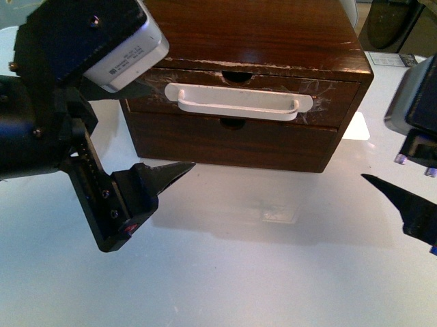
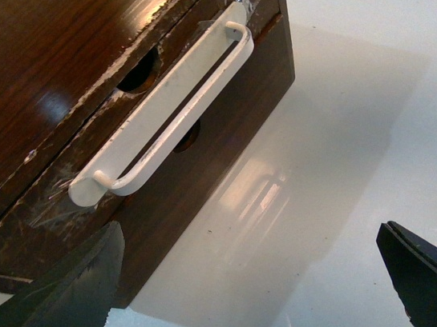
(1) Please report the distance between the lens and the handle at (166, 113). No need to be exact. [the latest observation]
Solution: 249 millimeters
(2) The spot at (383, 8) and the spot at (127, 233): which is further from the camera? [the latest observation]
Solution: the spot at (383, 8)
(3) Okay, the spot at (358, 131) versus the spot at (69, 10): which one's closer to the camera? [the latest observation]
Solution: the spot at (69, 10)
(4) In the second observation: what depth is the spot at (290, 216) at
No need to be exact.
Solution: 349 millimeters
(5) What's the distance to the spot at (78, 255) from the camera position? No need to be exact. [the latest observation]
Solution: 81 millimeters
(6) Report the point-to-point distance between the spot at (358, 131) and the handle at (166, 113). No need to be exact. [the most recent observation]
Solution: 240 millimeters
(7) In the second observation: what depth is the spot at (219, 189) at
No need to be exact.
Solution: 389 millimeters
